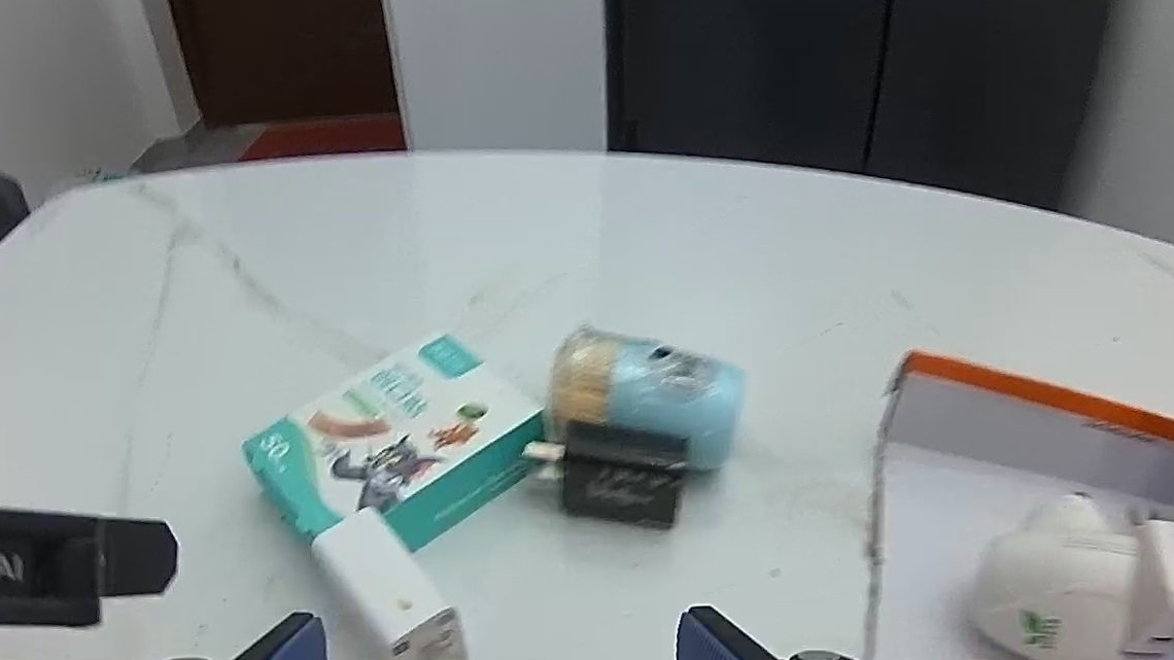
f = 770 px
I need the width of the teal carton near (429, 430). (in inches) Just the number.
4.0
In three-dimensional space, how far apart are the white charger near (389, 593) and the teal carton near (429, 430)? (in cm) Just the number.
7.7
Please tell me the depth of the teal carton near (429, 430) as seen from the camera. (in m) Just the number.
0.288
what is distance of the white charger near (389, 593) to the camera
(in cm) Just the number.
23.1
